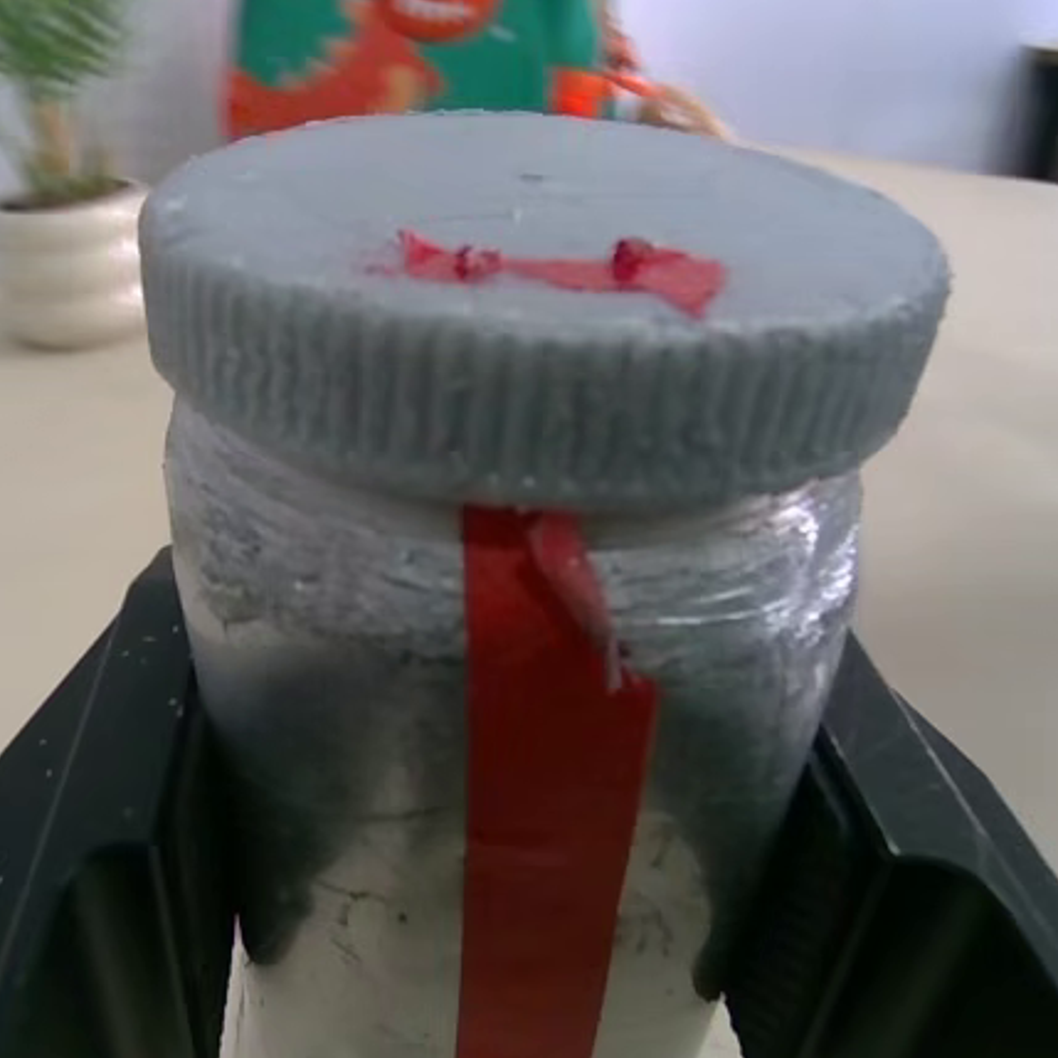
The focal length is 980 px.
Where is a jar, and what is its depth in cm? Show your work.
Position in the image: (501, 866)
Edges: (183, 598), (852, 598)
Apparent size = 852 - 183 = 669 px
Real size: about 4.2 cm
Distance = focal length * real size / apparent size = 980 * 4.2 / 669 = 6.2 cm
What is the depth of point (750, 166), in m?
0.074
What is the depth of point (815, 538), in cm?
5.8
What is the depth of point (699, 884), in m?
0.062
